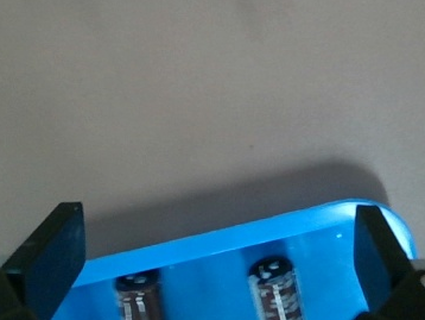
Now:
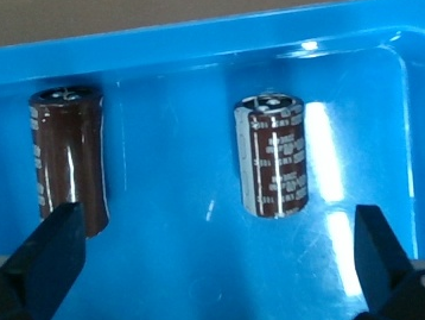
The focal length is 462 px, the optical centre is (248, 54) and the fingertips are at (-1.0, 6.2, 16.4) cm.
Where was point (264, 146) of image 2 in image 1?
[269, 304]
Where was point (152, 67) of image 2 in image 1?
[190, 260]
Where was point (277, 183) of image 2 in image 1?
out of view
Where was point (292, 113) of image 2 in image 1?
[285, 280]
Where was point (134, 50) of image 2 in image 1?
[178, 255]
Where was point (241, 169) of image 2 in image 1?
[257, 316]
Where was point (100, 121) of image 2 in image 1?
[161, 294]
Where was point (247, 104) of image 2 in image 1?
[256, 270]
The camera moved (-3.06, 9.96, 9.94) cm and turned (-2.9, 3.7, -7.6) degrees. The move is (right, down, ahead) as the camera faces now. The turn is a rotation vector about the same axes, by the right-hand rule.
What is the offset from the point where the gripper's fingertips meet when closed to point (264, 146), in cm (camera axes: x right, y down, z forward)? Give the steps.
Same point in image 1: (269, 304)
Lens distortion: small
Without the rotation = (269, 304) rotated by (2.9, -3.7, 7.6) degrees = (208, 274)
Parallax in y = 274 - 146 = 128 px
Pixels from centre = 274 - 54 = 220 px
Depth = (focal length × move down - pixels from centre × move ahead) / parallax = (462 × 9.96 - 220 × 9.94) / 128 = (4601.52 - 2186.8) / 128 = 2414.72 / 128 = 18.9 cm
Right of the camera = (x - centre x) × depth / focal length = (264 - 248) × 18.9 / 462 = 0.7 cm
Down from the camera = (y - centre y) × depth / focal length = (146 - 54) × 18.9 / 462 = 3.8 cm
Offset = (right, down, depth) - fingertips = (0.7, 3.8, 18.9) - (-1.0, 6.2, 16.4) = (1.7, -2.4, 2.5) cm
Between the fingers? no
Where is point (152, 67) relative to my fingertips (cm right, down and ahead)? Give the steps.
Same point in image 1: (190, 260)
Lens distortion: small
Without the rotation = (190, 260) rotated by (2.9, -3.7, 7.6) degrees = (136, 224)
Parallax in y = 224 - 67 = 157 px
Pixels from centre = 224 - 54 = 170 px
Depth = (focal length × move down - pixels from centre × move ahead) / parallax = (462 × 9.96 - 170 × 9.94) / 157 = (4601.52 - 1689.8) / 157 = 2911.72 / 157 = 18.5 cm
Right of the camera = (x - centre x) × depth / focal length = (152 - 248) × 18.5 / 462 = -3.8 cm
Down from the camera = (y - centre y) × depth / focal length = (67 - 54) × 18.5 / 462 = 0.5 cm
Offset = (right, down, depth) - fingertips = (-3.8, 0.5, 18.5) - (-1.0, 6.2, 16.4) = (-2.8, -5.7, 2.1) cm
Between the fingers? no
